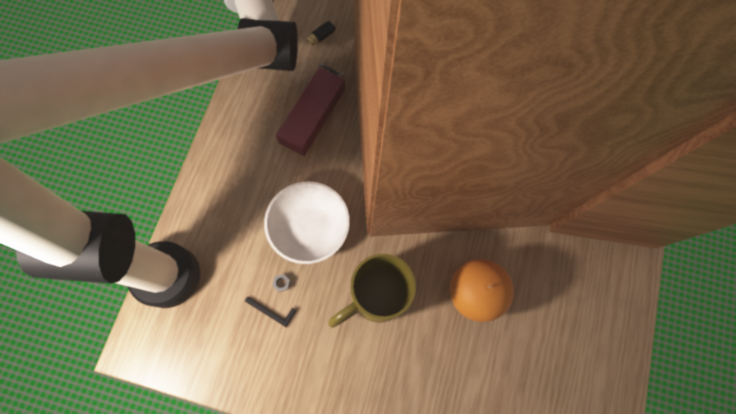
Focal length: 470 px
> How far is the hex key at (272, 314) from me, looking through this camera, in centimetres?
Around 57.2cm
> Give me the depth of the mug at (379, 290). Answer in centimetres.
Around 58.5cm
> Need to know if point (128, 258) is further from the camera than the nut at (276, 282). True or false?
False
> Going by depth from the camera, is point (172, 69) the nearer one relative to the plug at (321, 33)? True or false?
True
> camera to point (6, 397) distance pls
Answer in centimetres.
Around 119.0cm
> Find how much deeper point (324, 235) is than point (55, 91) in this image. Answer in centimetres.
Around 31.2cm
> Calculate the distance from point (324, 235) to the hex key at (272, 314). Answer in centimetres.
Around 11.5cm
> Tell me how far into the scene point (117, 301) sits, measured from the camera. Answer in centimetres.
Around 126.0cm
